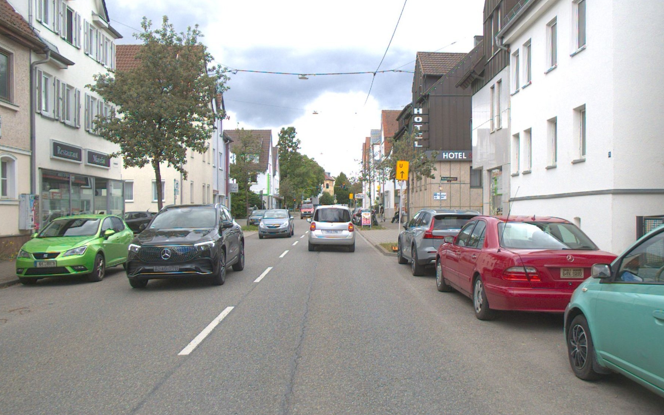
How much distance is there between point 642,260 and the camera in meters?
4.67

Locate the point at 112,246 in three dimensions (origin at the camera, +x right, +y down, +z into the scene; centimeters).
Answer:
(-514, 87, 1418)

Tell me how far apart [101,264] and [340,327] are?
7713 millimetres

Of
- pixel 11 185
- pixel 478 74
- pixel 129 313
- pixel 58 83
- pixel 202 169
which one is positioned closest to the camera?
pixel 129 313

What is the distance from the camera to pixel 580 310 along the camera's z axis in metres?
5.64

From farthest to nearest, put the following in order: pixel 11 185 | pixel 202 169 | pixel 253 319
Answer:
1. pixel 202 169
2. pixel 11 185
3. pixel 253 319

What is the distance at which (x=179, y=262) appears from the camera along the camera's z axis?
470 inches

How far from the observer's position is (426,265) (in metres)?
13.3

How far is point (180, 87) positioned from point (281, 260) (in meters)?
8.02

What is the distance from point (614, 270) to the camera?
497cm

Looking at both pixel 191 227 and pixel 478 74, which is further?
pixel 478 74

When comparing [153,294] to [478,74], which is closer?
[153,294]

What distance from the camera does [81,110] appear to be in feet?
74.7

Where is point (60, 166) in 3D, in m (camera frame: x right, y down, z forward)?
(-9.40, -1.37, 20.99)

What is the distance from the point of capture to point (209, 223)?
14348mm

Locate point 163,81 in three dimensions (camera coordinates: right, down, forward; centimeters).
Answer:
(-592, -422, 2127)

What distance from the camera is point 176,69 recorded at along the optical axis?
68.6 feet

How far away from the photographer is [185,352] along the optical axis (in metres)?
6.45

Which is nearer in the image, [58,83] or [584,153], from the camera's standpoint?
[584,153]

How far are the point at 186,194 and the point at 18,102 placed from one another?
20383 mm

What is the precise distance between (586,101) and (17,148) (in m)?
16.2

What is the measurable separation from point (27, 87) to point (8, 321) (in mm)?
11813

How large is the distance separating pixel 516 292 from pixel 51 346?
5583 mm
